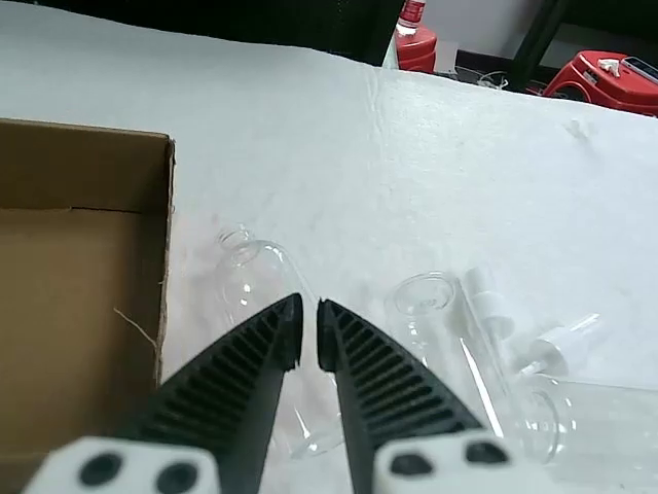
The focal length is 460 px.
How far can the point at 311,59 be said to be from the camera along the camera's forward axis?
417 mm

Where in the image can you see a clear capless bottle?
[258,284]

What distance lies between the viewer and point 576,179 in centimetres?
37.0

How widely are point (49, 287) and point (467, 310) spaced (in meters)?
0.21

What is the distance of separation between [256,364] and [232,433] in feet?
0.07

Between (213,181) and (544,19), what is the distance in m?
1.59

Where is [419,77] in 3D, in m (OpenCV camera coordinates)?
(0.076, -0.159, 0.435)

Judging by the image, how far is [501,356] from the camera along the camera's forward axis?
242 mm

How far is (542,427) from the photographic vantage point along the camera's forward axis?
0.22 m

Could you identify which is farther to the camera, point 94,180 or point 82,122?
point 82,122

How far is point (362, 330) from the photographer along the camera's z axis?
0.392 ft

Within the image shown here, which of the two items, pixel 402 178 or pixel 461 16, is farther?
pixel 461 16

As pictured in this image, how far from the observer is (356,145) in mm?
344

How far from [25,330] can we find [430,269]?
0.20m

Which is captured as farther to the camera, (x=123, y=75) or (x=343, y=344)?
(x=123, y=75)

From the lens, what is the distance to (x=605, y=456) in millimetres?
215

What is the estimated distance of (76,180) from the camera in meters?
0.23

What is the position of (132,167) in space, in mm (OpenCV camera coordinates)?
(-101, -39, 226)
